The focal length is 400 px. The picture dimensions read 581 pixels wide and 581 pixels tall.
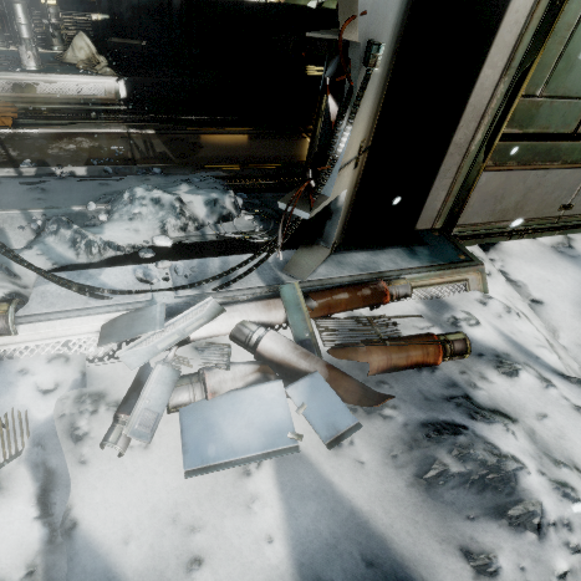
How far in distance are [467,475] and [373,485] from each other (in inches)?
24.0

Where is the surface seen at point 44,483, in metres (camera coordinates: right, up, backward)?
(-1.60, -1.25, -2.47)

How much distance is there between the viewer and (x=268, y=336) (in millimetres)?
3331

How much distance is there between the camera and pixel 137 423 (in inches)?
104

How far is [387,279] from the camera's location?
4249mm

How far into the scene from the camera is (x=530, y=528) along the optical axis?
2.49 meters

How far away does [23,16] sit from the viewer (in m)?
7.25

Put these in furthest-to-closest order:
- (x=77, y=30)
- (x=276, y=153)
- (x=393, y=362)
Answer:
(x=77, y=30) > (x=276, y=153) > (x=393, y=362)

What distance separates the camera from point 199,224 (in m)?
4.35

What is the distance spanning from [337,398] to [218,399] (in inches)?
35.2

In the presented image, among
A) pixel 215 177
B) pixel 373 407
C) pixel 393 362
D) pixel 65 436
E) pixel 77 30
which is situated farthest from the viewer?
pixel 77 30

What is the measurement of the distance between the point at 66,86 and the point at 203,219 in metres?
6.02

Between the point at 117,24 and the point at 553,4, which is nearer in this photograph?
the point at 553,4

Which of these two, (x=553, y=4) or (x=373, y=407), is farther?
(x=553, y=4)

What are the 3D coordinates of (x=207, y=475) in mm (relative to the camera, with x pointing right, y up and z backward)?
(-592, -1301, -2754)

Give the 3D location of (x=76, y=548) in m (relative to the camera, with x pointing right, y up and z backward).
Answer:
(-1.31, -1.57, -2.33)

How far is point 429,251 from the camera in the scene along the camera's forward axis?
4.76 m

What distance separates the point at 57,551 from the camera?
2.30 m

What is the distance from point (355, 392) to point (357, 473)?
56 centimetres

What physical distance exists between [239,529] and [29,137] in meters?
7.00

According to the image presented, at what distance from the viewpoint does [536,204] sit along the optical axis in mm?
5382

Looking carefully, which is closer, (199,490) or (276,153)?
(199,490)

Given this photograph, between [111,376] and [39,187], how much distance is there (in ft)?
11.7
